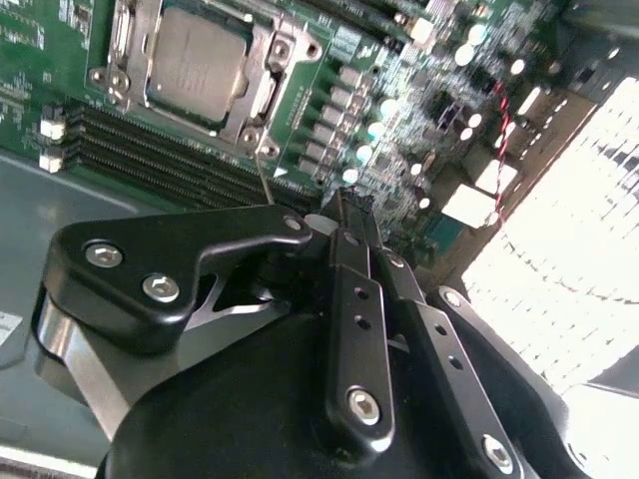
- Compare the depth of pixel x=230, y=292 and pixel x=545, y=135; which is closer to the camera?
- Pixel x=230, y=292.
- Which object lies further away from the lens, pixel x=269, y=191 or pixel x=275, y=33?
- Pixel x=269, y=191.
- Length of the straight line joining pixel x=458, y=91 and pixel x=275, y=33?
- 0.093 meters.
